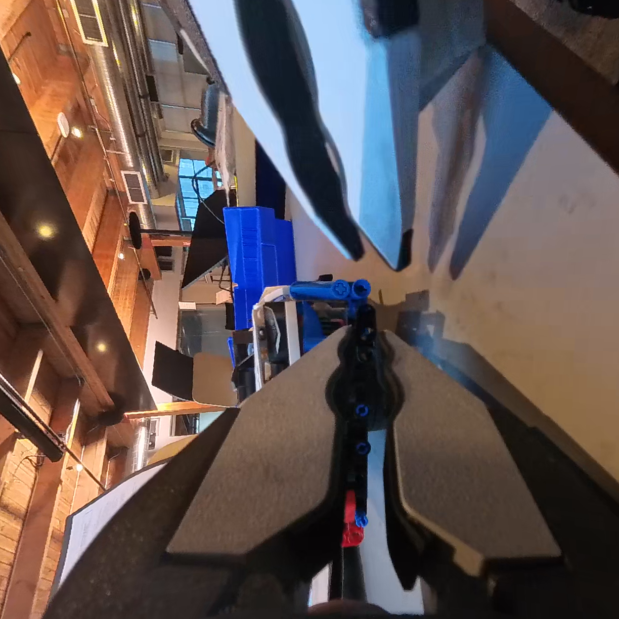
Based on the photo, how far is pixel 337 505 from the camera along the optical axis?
7.1 cm

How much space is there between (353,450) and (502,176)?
11.1 cm

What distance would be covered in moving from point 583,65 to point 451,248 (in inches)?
2.32

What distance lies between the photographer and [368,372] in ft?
0.494

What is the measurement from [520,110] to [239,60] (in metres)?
0.080

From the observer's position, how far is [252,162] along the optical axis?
2.366 ft

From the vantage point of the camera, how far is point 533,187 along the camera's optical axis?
0.322ft

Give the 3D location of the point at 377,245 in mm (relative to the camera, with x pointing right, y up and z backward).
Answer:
(24, 19, -133)

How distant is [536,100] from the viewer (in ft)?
0.324

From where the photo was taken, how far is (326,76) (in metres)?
0.106

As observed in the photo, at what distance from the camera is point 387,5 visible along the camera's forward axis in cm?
8.9

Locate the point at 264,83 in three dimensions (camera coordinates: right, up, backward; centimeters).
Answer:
(-1.0, 6.4, -13.1)

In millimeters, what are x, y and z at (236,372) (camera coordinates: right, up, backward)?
(-35, -34, -210)

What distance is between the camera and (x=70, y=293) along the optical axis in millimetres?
5357

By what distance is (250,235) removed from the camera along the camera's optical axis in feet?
2.386

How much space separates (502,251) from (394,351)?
0.042m
